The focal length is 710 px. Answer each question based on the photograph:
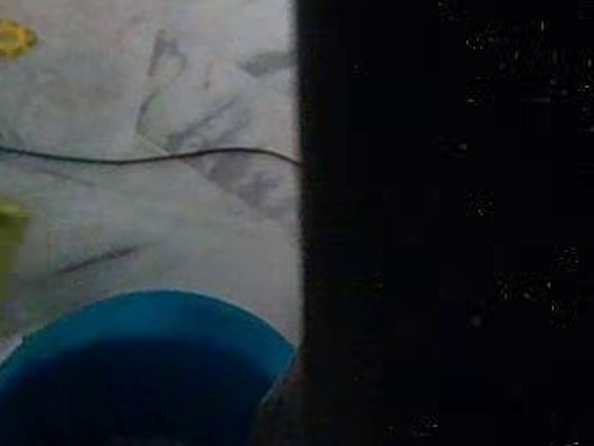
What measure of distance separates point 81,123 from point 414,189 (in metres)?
1.107

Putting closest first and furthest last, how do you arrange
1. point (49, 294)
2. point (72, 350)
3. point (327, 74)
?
point (327, 74), point (72, 350), point (49, 294)

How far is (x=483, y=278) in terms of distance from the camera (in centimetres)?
6.2

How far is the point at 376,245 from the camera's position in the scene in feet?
0.207

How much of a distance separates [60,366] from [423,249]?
2.133 feet

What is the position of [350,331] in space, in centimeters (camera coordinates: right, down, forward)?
(0.5, 1.0, 6.6)

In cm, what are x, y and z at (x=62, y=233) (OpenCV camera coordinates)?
(-30.8, 1.3, 98.5)

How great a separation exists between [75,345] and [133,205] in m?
0.395

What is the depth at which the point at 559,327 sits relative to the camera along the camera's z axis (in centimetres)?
6.2

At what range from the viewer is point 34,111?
111.1cm

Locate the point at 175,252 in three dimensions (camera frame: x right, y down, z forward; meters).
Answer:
(-0.162, 0.040, 0.987)

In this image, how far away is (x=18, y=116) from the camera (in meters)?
1.102

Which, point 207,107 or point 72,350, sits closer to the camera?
point 72,350

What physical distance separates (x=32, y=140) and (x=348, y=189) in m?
1.090

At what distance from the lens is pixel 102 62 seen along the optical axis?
1.198m

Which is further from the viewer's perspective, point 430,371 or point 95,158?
point 95,158

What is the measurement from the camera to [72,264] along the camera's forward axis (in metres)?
0.957

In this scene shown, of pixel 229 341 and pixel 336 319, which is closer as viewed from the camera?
pixel 336 319

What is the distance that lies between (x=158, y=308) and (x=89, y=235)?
37.1 cm

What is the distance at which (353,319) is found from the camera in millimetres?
65

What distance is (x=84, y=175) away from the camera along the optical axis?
1.047 metres

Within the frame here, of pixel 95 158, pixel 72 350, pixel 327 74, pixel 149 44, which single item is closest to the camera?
pixel 327 74
